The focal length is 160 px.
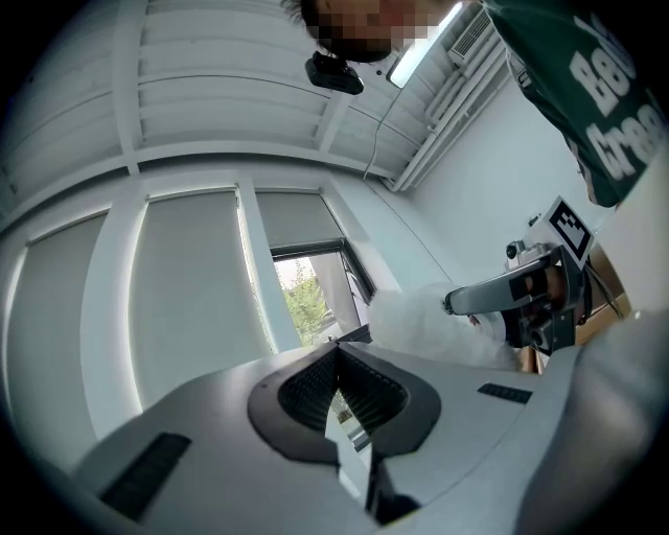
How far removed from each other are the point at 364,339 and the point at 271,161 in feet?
5.172

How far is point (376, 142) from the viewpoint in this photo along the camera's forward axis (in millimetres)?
1468

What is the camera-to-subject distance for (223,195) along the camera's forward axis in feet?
3.211

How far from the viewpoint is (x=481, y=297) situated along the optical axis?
0.110 metres

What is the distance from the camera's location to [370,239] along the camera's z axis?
1120 millimetres

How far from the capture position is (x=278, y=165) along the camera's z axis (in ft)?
3.803

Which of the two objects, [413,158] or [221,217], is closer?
[221,217]

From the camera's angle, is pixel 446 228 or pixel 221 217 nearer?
pixel 221 217

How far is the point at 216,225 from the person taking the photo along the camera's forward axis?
859 millimetres

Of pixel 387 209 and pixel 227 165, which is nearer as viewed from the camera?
pixel 227 165

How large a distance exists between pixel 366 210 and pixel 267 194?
0.857 meters

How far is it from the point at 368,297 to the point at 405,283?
0.959 feet

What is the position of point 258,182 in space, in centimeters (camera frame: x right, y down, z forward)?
(-62.0, -70.4, 111.4)

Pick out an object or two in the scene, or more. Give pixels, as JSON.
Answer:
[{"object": "duster", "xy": [418, 319]}]

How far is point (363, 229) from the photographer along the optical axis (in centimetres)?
115.3

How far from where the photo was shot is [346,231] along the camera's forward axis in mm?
1304

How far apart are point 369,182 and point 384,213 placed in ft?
1.970

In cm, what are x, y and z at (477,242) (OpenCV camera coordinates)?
(170.0, -31.0, 150.1)
